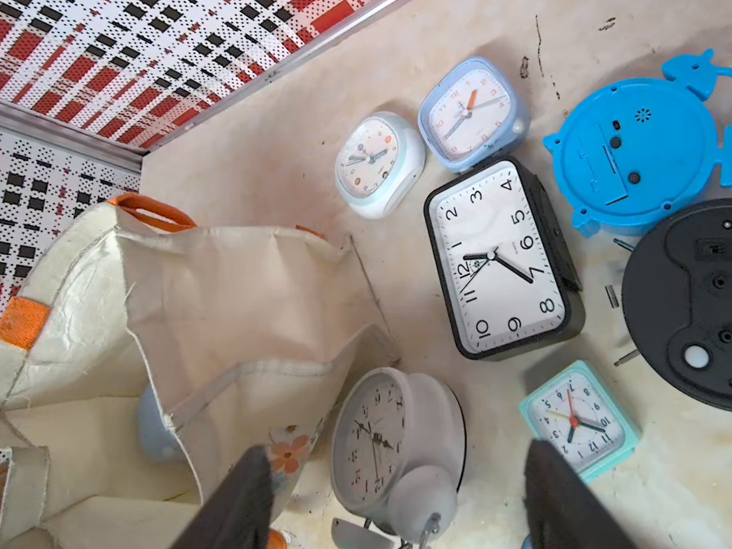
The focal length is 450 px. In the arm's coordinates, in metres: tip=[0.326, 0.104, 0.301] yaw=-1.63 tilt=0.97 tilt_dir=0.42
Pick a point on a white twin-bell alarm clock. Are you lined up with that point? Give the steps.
White twin-bell alarm clock: pixel (389, 444)
Going straight down, the gripper lands at: (612, 426)
Error right in the picture: about -0.143 m
Error up in the picture: about -0.015 m
Picture right, in the arm's axes = (cos(yaw), sin(yaw)) = (cos(-1.63), sin(-1.63)) = (-0.059, -0.998)
Picture up, in the arm's axes = (-sin(yaw), cos(yaw)) = (0.998, -0.059)
Move = error right * picture right + error up * picture up = -0.143 * (-0.059, -0.998) + (-0.015) * (0.998, -0.059) = (-0.007, 0.144) m
New position = tip + move = (0.326, 0.104) + (-0.007, 0.144) = (0.319, 0.248) m
Length of the move = sqrt((-0.007)^2 + 0.144^2) = 0.144 m
Lined up (within 0.02 m)? 0.144 >= 0.02, so no
